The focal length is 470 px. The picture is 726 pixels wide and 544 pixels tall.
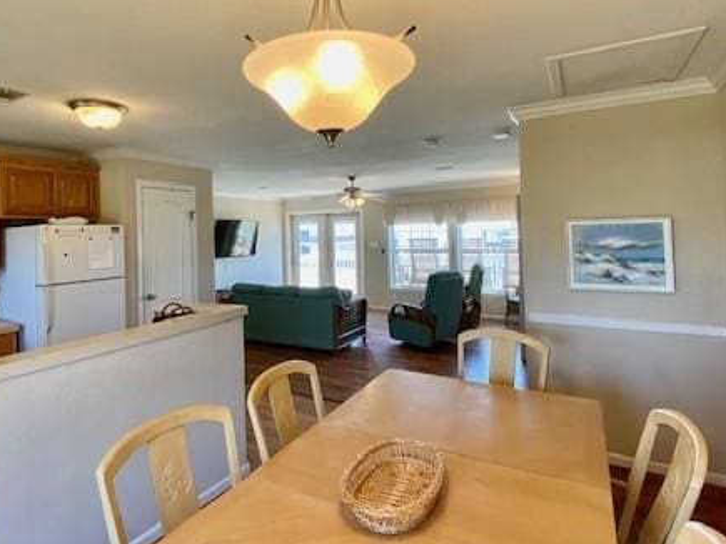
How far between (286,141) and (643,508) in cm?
362

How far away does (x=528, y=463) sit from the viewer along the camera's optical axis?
1578 mm

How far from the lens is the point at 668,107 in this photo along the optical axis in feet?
9.88

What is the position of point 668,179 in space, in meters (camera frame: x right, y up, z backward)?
(1.83, 0.56, -3.02)

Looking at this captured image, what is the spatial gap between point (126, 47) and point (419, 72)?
1462 mm

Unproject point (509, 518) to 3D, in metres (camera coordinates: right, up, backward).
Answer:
(0.38, -0.64, -1.27)

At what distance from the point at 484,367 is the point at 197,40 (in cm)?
445

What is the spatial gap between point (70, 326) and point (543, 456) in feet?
11.8

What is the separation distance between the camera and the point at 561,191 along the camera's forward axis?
10.7 ft

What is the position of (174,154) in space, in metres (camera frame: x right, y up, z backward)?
(-1.86, 1.15, -4.53)

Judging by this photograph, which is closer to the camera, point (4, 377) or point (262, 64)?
point (262, 64)

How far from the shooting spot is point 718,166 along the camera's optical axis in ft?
9.59

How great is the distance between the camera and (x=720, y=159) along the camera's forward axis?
291 centimetres

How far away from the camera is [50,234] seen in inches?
138

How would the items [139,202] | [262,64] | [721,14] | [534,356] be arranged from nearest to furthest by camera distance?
[262,64]
[721,14]
[534,356]
[139,202]

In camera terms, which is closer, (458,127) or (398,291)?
(458,127)

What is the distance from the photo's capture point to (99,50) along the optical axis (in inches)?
83.2

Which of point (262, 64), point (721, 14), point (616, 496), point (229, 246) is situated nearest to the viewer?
point (262, 64)

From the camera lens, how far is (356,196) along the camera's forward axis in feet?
23.7

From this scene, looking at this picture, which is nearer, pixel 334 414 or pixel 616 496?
pixel 334 414

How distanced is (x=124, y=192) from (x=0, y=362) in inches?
116

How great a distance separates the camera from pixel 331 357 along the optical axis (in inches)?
235

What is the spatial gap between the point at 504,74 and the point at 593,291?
1518 millimetres
